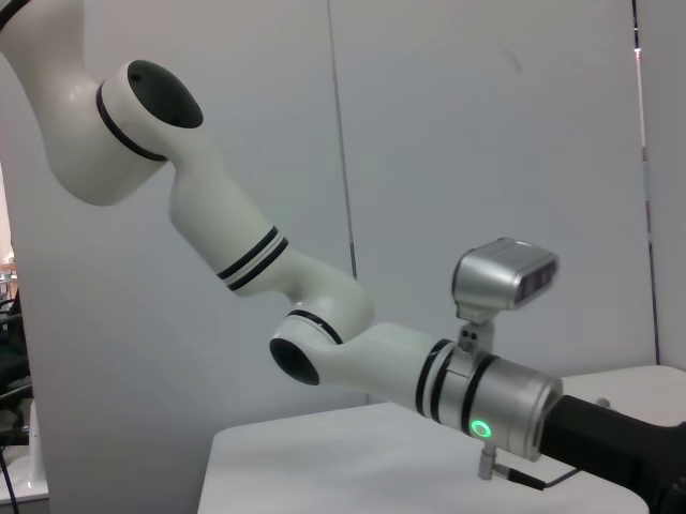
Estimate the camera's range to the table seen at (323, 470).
68.2 centimeters
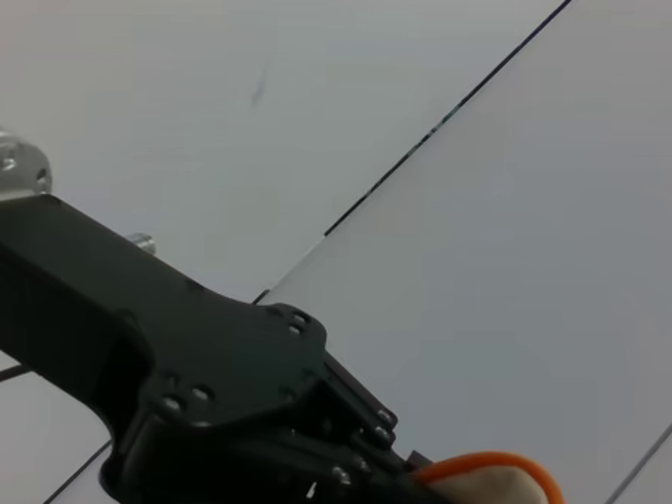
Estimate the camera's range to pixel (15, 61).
67.5 centimeters
